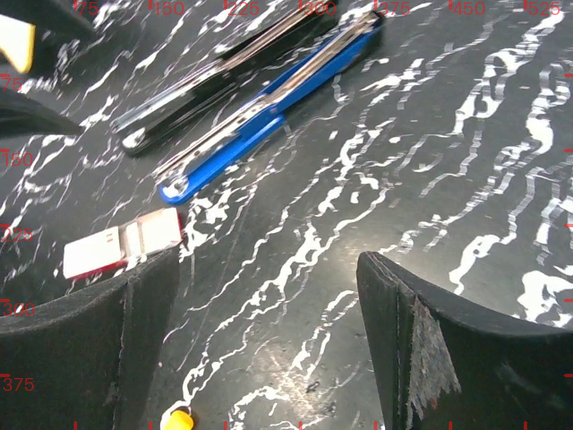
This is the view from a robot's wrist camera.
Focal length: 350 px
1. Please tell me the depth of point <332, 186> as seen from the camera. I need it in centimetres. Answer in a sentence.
I'd say 33.8 cm.
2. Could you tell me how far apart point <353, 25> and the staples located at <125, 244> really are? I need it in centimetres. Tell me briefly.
roughly 32.1 cm
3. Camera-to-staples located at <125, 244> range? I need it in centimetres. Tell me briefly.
37.1 cm from the camera.
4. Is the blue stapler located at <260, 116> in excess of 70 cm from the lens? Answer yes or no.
no
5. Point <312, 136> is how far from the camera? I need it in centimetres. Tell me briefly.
Roughly 35.7 cm.
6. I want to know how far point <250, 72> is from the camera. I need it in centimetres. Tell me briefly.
Looks like 39.5 cm.
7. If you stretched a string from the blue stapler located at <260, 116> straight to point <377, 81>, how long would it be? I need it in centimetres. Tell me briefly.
Best guess: 12.4 cm.
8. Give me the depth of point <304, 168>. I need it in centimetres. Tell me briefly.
Maybe 35.0 cm.
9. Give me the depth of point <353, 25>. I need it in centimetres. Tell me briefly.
About 34.3 cm.
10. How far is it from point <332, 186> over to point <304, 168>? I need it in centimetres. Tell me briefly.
About 3.4 cm apart.
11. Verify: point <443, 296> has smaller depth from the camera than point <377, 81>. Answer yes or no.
yes
